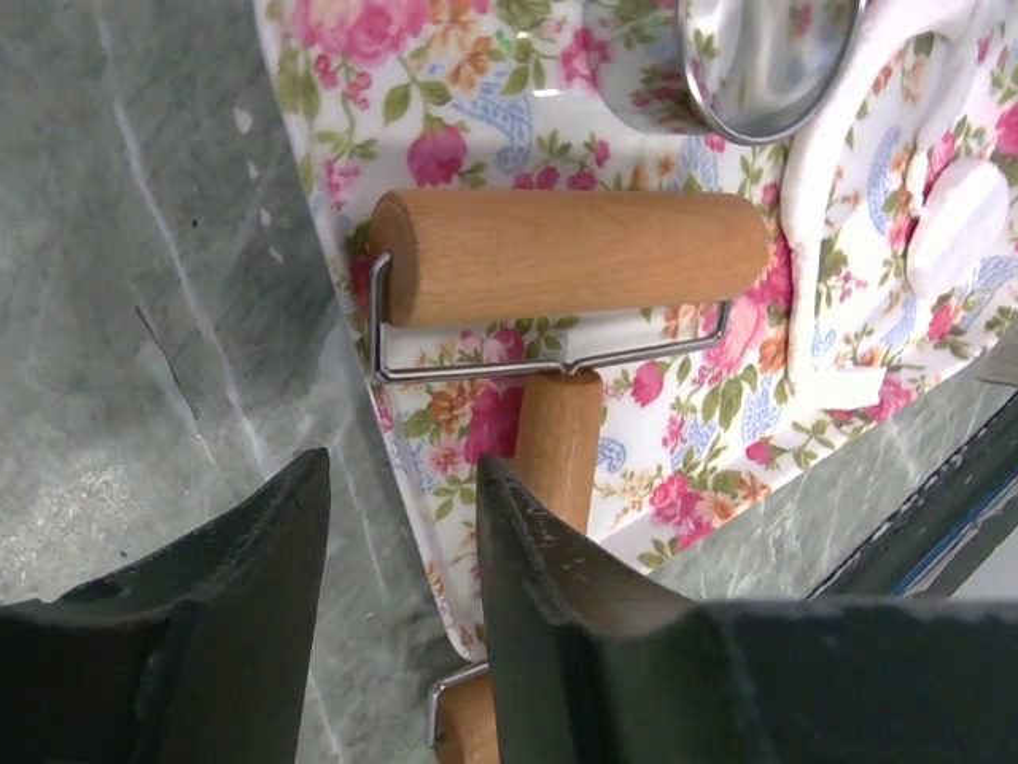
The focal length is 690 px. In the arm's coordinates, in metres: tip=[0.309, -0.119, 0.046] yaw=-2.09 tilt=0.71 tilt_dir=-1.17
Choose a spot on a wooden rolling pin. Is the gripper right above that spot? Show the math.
Wooden rolling pin: pixel (500, 253)
Spot straight below the gripper: (342, 408)
Offset right in the picture ≈ 0.024 m
Offset up in the picture ≈ 0.044 m
Picture right, in the arm's axes = (cos(yaw), sin(yaw)) = (cos(-2.09), sin(-2.09)) = (-0.496, -0.868)
Picture up, in the arm's axes = (-sin(yaw), cos(yaw)) = (0.868, -0.496)
Move = offset right * picture right + offset up * picture up = 0.024 * (-0.496, -0.868) + 0.044 * (0.868, -0.496) = (0.026, -0.043) m
Goal = tip + move = (0.309, -0.119) + (0.026, -0.043) = (0.335, -0.162) m
Distance to move = sqrt(0.026^2 + (-0.043)^2) = 0.050 m
Lined up (within 0.02 m)? 0.050 >= 0.02, so no
